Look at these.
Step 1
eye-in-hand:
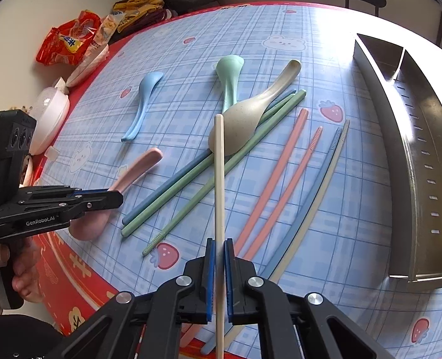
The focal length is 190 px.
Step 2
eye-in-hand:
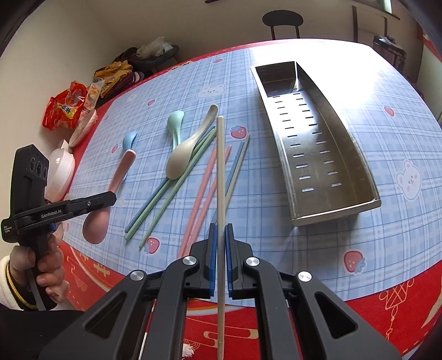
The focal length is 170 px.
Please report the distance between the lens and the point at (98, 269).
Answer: 23.4 cm.
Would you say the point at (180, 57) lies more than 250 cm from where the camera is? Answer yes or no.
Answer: No.
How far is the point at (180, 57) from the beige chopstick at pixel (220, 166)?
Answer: 132.6 cm.
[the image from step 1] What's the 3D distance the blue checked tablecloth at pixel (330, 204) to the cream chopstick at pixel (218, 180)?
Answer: 8.8 cm.
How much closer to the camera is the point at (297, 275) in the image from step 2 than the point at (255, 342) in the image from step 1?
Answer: 4.0 cm.
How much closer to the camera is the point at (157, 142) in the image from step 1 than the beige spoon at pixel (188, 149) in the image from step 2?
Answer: 3.5 cm.
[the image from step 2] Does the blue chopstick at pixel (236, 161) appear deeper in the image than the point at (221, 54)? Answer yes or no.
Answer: No.
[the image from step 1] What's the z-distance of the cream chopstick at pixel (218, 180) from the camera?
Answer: 12.6 cm.
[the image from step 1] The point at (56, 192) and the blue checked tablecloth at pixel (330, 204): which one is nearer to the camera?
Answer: The blue checked tablecloth at pixel (330, 204).
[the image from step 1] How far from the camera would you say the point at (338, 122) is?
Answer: 15.7 cm.
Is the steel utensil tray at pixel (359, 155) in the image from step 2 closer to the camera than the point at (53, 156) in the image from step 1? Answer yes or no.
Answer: Yes.
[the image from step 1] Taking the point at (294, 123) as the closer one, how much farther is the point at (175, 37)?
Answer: 17.4 cm.
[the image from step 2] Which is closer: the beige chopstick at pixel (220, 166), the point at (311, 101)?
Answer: The beige chopstick at pixel (220, 166).
